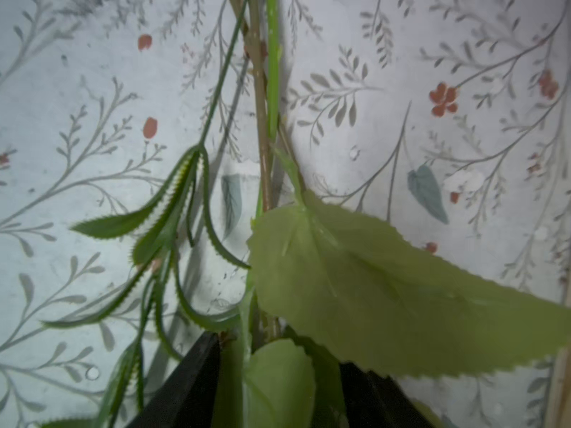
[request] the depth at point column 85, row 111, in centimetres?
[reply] approx. 9.8 centimetres
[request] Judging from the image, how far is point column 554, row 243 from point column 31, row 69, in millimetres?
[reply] approx. 281 millimetres
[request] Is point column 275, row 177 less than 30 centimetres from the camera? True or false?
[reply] true
